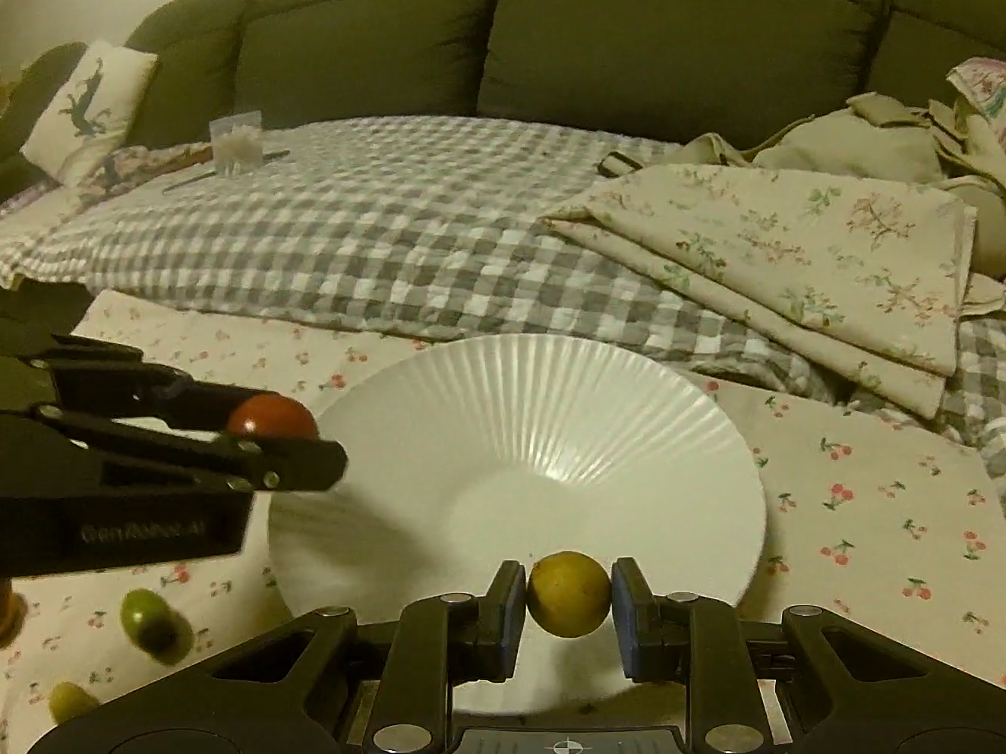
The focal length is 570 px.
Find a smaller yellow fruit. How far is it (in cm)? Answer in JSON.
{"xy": [570, 592], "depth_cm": 12.9}
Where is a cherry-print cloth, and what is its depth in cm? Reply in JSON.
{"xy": [871, 489], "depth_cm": 26.0}
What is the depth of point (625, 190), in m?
0.421
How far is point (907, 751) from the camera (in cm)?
4.8
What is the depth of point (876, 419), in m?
0.288
